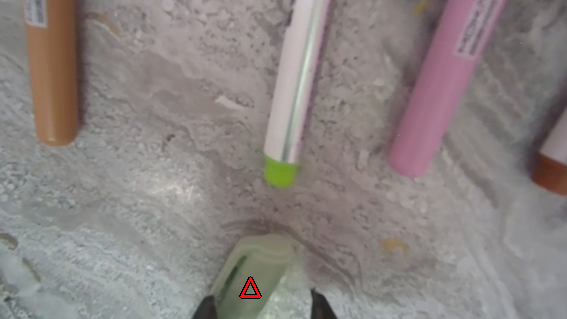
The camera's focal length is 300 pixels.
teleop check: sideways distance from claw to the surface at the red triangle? 0.1 inches left
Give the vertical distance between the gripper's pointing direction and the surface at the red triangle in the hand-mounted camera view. 0.2 inches up
